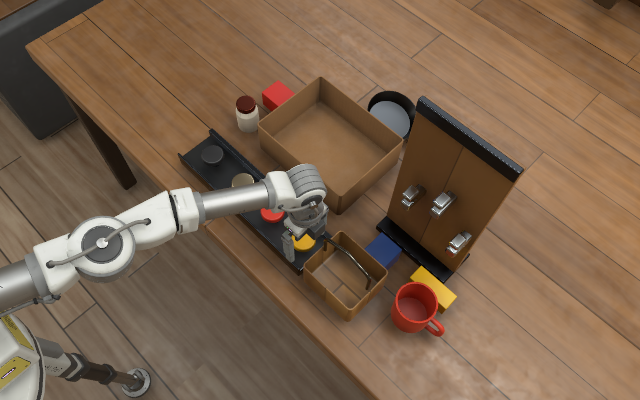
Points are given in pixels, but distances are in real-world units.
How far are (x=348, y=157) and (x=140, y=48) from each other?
0.68 metres

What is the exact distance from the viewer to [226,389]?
1.81 metres

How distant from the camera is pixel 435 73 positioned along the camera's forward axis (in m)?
1.48

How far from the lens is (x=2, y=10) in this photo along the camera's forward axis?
6.113 feet

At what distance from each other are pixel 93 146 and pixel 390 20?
1398 millimetres

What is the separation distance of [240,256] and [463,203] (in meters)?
0.52

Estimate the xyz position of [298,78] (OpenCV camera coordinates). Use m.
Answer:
(-0.059, -0.333, 1.459)

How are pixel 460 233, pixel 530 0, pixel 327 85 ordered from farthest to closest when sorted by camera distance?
pixel 530 0
pixel 327 85
pixel 460 233

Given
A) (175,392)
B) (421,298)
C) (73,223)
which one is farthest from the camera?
(73,223)

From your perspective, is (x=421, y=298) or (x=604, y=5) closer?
(x=421, y=298)

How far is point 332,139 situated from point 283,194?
0.52m

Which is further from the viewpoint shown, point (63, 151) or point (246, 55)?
point (63, 151)

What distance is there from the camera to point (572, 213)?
4.190 feet

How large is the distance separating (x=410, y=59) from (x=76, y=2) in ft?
4.22

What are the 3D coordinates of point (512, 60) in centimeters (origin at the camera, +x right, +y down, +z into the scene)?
(54.6, -39.5, 150.7)

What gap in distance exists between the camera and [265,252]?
3.978 ft

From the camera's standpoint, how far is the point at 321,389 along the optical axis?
181.7 cm

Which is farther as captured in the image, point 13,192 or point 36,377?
point 13,192

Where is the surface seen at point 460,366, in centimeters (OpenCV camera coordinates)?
(29.1, 34.5, 110.1)

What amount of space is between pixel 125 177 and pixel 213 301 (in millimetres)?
614

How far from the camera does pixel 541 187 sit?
1.31 meters

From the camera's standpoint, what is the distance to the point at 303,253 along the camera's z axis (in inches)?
46.71

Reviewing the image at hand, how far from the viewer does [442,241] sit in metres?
1.12
